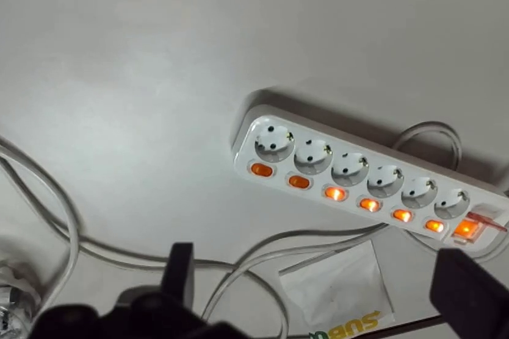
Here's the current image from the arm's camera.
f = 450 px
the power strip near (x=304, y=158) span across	7.9 cm
